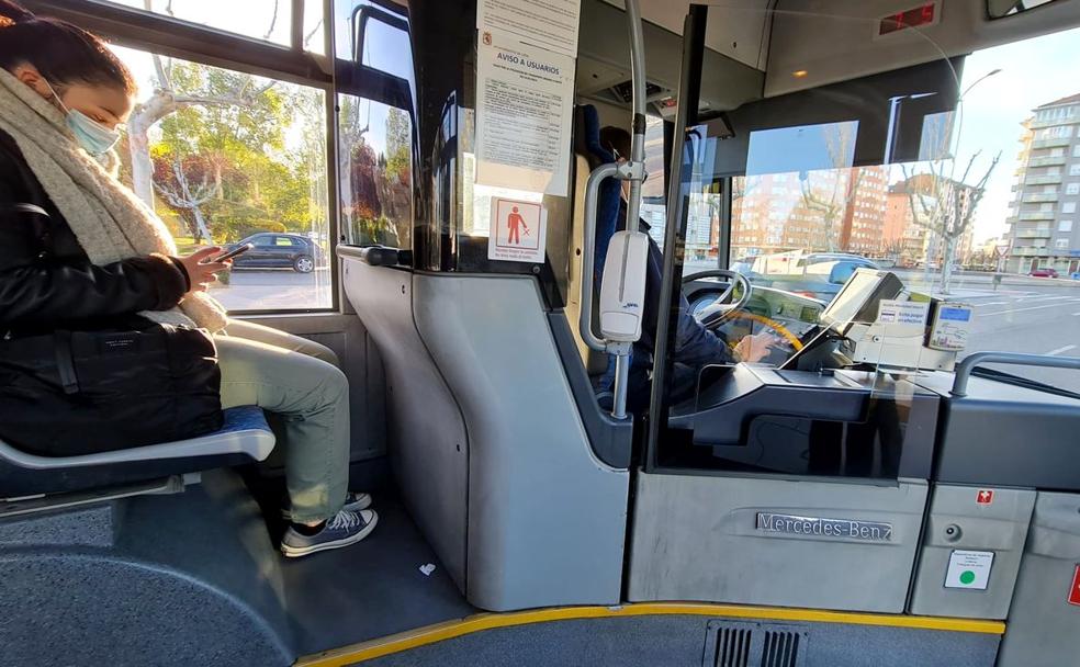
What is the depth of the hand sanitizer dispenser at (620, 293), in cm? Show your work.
Endpoints: (627, 229), (618, 342)
Physical span: about 28.6 cm
Apparent span = sqrt((627 - 618)^2 + (342 - 229)^2) = 113 px
Focal length: about 520 px
Distance = focal length * physical span / apparent span = 520 * 28.6 / 113 = 131.6 cm
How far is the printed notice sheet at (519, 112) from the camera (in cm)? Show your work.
Endpoints: (507, 34), (500, 189)
Physical span: about 37.3 cm
Apparent span = sqrt((507 - 500)^2 + (189 - 34)^2) = 155 px
Distance = focal length * physical span / apparent span = 520 * 37.3 / 155 = 125.1 cm
